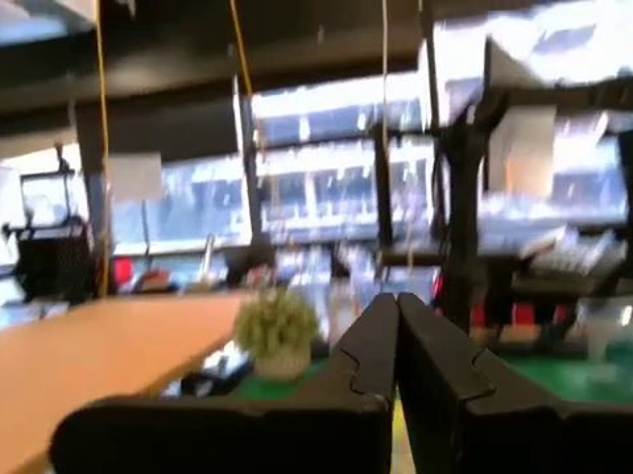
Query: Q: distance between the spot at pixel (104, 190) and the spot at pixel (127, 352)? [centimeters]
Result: About 343.2 centimeters.
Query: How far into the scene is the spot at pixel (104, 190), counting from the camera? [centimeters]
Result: About 393.5 centimeters from the camera.
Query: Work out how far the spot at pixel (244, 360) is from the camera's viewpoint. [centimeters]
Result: Roughly 78.2 centimeters from the viewpoint.
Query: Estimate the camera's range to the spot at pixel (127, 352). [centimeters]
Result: The camera is 91.5 centimeters from the spot at pixel (127, 352).
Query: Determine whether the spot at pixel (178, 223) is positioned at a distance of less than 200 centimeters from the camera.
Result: no
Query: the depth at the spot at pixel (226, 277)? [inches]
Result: Looks like 97.8 inches.
